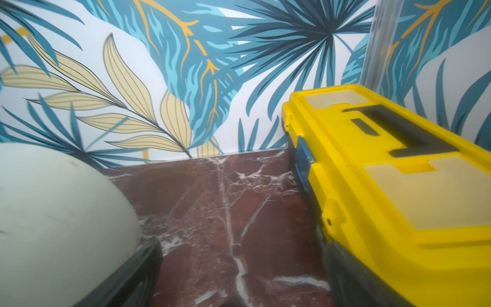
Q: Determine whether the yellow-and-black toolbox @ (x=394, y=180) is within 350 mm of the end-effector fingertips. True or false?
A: true
